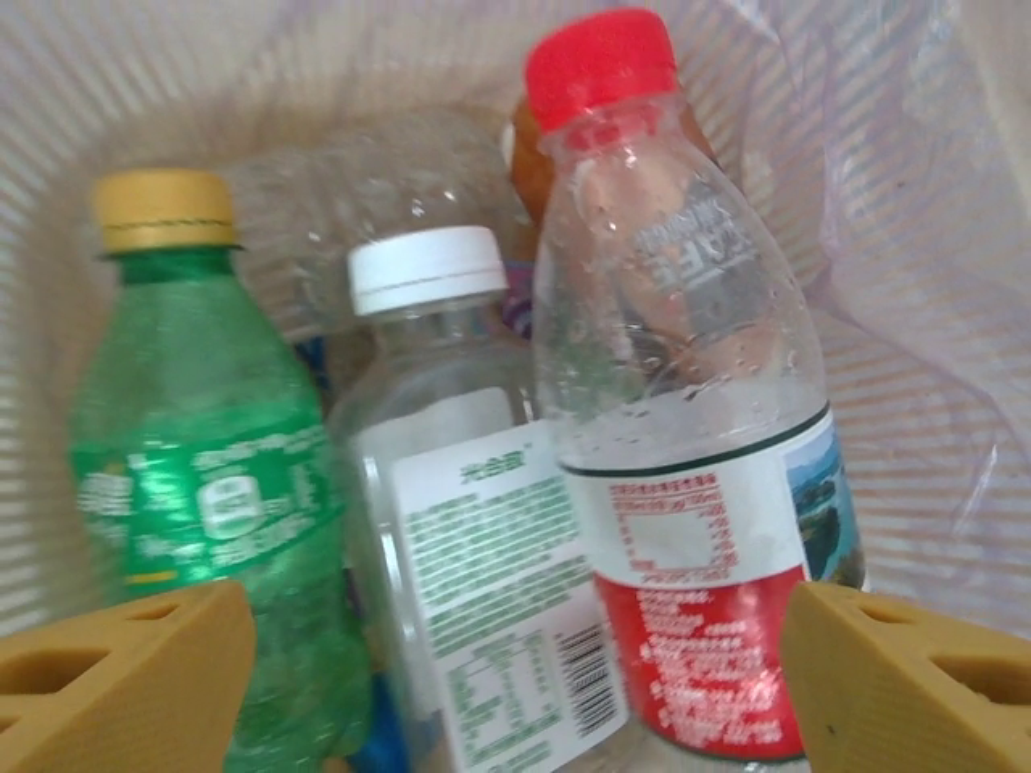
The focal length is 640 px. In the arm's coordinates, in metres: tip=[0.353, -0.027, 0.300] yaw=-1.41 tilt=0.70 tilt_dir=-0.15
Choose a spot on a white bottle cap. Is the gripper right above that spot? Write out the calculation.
White bottle cap: at (424, 266)
Going straight down, the gripper lands at: (451, 567)
Offset right in the picture ~ -0.010 m
Offset up in the picture ~ 0.074 m
Picture right, in the arm's axes = (cos(yaw), sin(yaw)) = (cos(-1.41), sin(-1.41)) = (0.160, -0.987)
Picture up, in the arm's axes = (-sin(yaw), cos(yaw)) = (0.987, 0.160)
Move = offset right * picture right + offset up * picture up = -0.010 * (0.160, -0.987) + 0.074 * (0.987, 0.160) = (0.071, 0.022) m
Target = tip + move = (0.353, -0.027) + (0.071, 0.022) = (0.424, -0.005) m
Distance to move = sqrt(0.071**2 + 0.022**2) = 0.074 m
Lined up (within 0.02 m)? 0.074 >= 0.02, so no
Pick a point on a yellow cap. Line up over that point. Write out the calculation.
Yellow cap: at (145, 208)
Going straight down, the gripper lands at: (451, 567)
Offset right in the picture ~ -0.073 m
Offset up in the picture ~ 0.080 m
Picture right, in the arm's axes = (cos(yaw), sin(yaw)) = (cos(-1.41), sin(-1.41)) = (0.160, -0.987)
Picture up, in the arm's axes = (-sin(yaw), cos(yaw)) = (0.987, 0.160)
Move = offset right * picture right + offset up * picture up = -0.073 * (0.160, -0.987) + 0.080 * (0.987, 0.160) = (0.067, 0.085) m
Target = tip + move = (0.353, -0.027) + (0.067, 0.085) = (0.420, 0.058) m
Distance to move = sqrt(0.067**2 + 0.085**2) = 0.108 m
Already lined up (within 0.02 m)? 0.108 >= 0.02, so no
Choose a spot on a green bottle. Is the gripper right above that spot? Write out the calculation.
Green bottle: at (202, 450)
Going straight down, the gripper lands at: (451, 567)
Offset right in the picture ~ -0.057 m
Offset up in the picture ~ 0.027 m
Picture right, in the arm's axes = (cos(yaw), sin(yaw)) = (cos(-1.41), sin(-1.41)) = (0.160, -0.987)
Picture up, in the arm's axes = (-sin(yaw), cos(yaw)) = (0.987, 0.160)
Move = offset right * picture right + offset up * picture up = -0.057 * (0.160, -0.987) + 0.027 * (0.987, 0.160) = (0.018, 0.061) m
Target = tip + move = (0.353, -0.027) + (0.018, 0.061) = (0.371, 0.034) m
Distance to move = sqrt(0.018**2 + 0.061**2) = 0.064 m
Lined up (within 0.02 m)? 0.064 >= 0.02, so no
